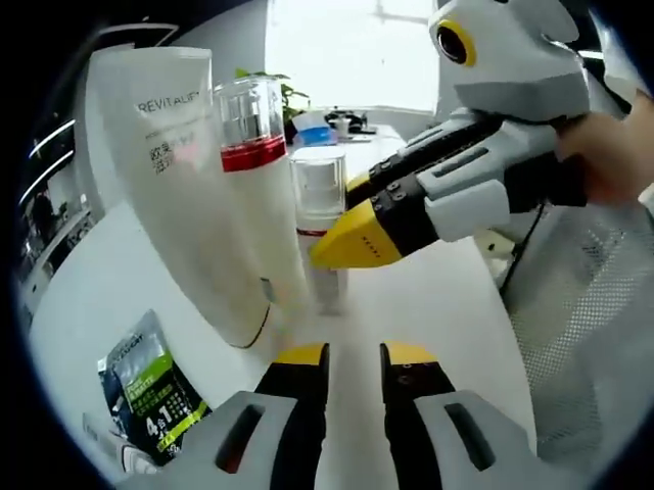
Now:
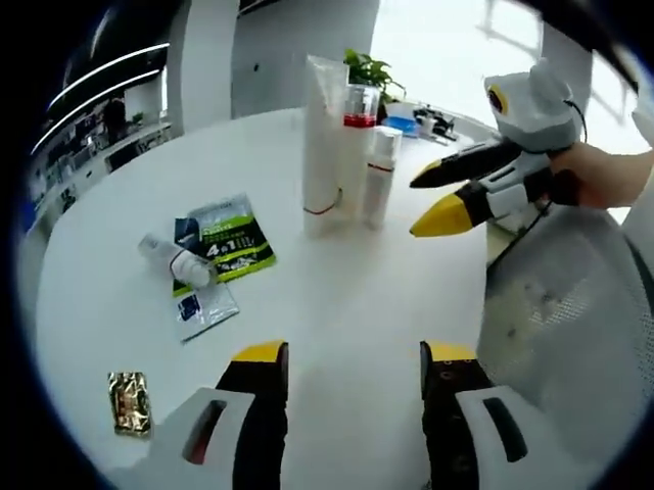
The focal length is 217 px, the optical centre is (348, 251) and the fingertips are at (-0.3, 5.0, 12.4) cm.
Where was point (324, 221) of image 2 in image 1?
[266, 335]
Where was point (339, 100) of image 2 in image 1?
[205, 125]
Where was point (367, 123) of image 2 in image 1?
[270, 150]
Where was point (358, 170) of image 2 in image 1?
[280, 241]
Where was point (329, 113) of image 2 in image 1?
[182, 159]
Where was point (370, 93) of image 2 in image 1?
[262, 93]
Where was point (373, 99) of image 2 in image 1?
[270, 104]
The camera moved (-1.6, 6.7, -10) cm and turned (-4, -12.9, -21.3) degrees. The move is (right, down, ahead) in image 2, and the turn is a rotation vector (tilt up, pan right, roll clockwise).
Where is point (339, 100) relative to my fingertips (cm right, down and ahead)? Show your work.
In image 1: (205, 125)
Lens distortion: too large to triangulate
Depth by eye ≈ 16.1 cm
Right of the camera ≈ -0.8 cm
Down from the camera ≈ -13.7 cm
From the fingertips = (right, down, depth) - fingertips = (-0.8, -13.7, 16.1) - (-0.3, 5.0, 12.4) = (-0.5, -18.7, 3.7) cm
Between the fingers? no
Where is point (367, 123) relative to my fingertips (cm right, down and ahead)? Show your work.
In image 1: (270, 150)
Lens distortion: too large to triangulate
Depth by eye ≈ 19.8 cm
Right of the camera ≈ 2.0 cm
Down from the camera ≈ -13.5 cm
From the fingertips = (right, down, depth) - fingertips = (2.0, -13.5, 19.8) - (-0.3, 5.0, 12.4) = (2.3, -18.5, 7.4) cm
Between the fingers? no
